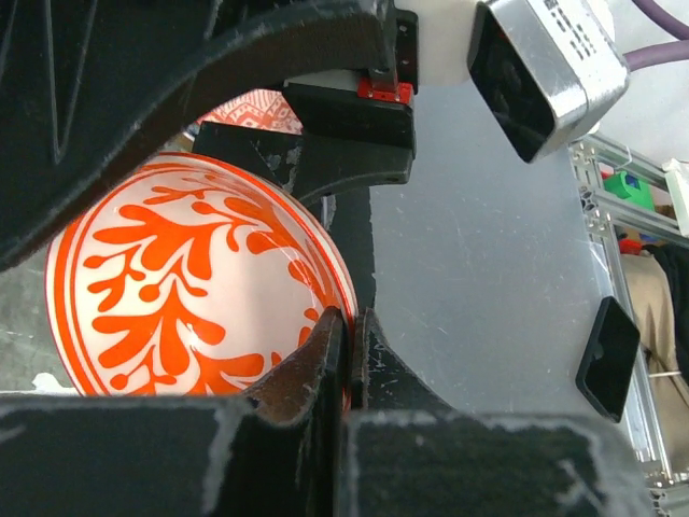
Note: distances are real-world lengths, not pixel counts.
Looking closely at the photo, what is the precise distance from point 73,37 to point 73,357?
0.362ft

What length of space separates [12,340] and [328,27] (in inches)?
11.94

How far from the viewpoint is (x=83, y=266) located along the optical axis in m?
0.166

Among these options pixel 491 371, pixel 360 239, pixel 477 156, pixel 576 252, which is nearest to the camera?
pixel 360 239

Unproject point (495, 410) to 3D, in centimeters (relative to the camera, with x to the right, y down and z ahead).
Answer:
(15.7, 15.8, 47.0)

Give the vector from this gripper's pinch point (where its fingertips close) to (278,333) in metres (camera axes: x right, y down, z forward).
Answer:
(-0.027, 0.009, 0.020)

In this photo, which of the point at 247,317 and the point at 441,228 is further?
the point at 441,228

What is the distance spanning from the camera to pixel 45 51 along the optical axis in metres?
0.113

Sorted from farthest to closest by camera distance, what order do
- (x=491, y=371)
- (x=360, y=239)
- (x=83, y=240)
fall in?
(x=491, y=371)
(x=360, y=239)
(x=83, y=240)

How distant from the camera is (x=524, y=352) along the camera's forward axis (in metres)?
0.519

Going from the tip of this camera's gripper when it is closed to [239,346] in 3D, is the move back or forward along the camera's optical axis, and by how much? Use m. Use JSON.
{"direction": "forward", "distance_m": 0.023}

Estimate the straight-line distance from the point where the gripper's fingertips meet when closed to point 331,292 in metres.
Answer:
0.011

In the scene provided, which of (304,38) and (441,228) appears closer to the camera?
(304,38)

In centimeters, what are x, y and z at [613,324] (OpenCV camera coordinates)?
(37.0, 9.1, 61.2)

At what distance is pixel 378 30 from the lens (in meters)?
0.097

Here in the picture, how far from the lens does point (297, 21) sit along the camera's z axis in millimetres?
93

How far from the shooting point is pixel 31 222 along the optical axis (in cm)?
11.7

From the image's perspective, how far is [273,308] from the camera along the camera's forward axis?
16.9cm

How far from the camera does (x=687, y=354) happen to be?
81.9 centimetres

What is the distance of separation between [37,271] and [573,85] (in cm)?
33.3

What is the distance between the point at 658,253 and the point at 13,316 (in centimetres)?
103.0

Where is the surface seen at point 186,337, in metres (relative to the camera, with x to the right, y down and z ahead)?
(-0.058, 0.029, 0.175)

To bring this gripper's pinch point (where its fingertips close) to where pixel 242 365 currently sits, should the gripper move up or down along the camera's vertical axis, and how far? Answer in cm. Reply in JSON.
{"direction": "down", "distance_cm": 2.1}

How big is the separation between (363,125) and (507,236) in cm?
42.9

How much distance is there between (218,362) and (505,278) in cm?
43.9

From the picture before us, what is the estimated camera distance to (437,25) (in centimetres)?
13.7

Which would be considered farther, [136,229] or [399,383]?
[136,229]
